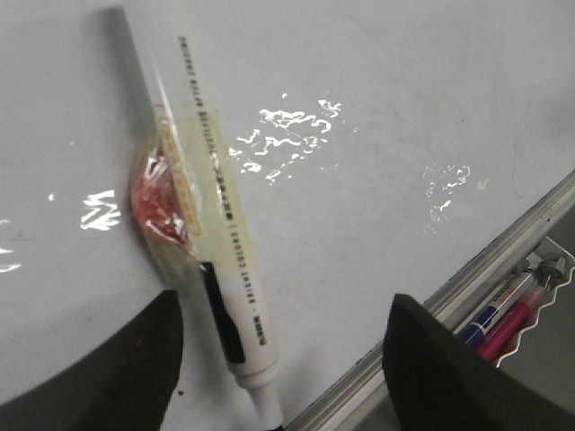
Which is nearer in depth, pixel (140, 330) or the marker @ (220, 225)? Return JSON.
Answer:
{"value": "pixel (140, 330)"}
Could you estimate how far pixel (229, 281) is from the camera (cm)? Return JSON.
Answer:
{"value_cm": 13.0}
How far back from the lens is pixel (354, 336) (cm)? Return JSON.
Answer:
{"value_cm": 18.0}
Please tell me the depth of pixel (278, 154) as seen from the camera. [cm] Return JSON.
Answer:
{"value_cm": 15.8}
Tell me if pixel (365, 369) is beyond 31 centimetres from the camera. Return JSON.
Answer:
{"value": false}
